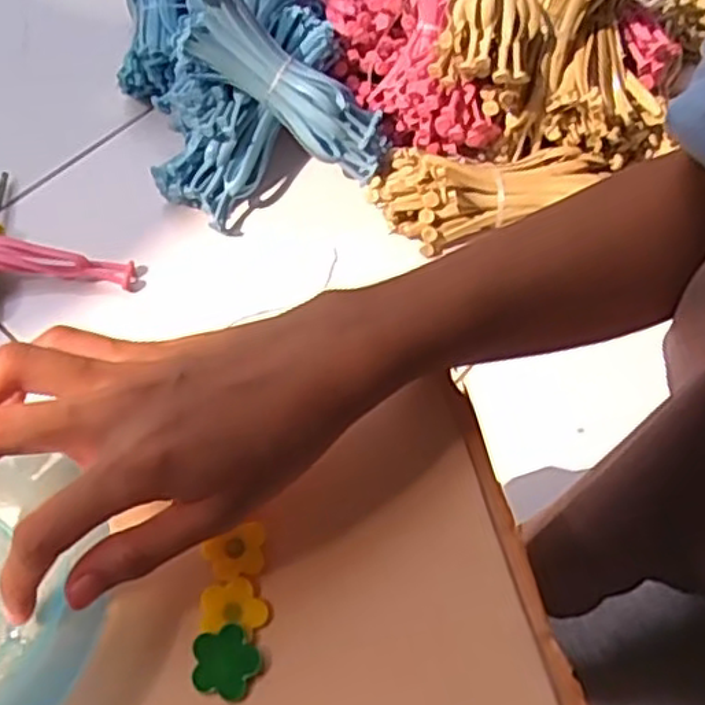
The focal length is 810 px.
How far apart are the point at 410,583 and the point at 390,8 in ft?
1.811

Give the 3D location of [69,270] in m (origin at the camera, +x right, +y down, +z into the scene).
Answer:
(-0.231, -0.067, 0.638)

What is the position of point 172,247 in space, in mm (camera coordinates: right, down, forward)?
(-152, -89, 665)

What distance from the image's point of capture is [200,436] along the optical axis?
0.261 meters

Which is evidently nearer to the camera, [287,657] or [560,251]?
[287,657]

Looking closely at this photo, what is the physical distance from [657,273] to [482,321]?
8.5 cm

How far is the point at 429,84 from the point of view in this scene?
661 millimetres

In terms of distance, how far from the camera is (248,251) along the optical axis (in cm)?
67.6

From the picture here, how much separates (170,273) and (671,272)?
0.422 meters

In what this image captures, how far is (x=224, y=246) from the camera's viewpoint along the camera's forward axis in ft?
2.216

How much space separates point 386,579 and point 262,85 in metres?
0.482

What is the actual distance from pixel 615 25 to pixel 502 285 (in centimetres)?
47.2

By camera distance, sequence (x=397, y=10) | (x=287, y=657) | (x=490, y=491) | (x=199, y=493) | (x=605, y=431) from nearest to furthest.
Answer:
1. (x=199, y=493)
2. (x=287, y=657)
3. (x=490, y=491)
4. (x=605, y=431)
5. (x=397, y=10)

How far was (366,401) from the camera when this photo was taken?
0.944 feet

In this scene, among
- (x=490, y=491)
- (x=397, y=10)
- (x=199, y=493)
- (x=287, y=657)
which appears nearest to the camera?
(x=199, y=493)

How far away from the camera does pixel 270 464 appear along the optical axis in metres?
0.272

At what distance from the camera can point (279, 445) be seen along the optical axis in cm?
27.3

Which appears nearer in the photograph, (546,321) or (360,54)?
(546,321)

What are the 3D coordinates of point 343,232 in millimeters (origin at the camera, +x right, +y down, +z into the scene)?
(-9, -103, 687)

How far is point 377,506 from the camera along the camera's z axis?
318mm

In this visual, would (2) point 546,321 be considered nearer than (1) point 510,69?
Yes

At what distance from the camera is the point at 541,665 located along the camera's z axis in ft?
0.969

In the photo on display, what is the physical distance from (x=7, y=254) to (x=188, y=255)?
14.6 cm
